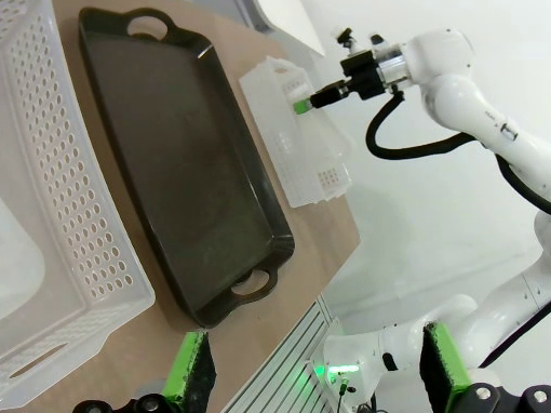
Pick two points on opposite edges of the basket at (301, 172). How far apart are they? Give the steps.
True span ≈ 31.6 cm
Edges: (273, 58), (330, 198)
Span in pixels = √((330 − 273)² + (198 − 58)²) = 151 px
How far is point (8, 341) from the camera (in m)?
0.22
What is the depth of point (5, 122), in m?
0.26
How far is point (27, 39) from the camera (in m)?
0.25
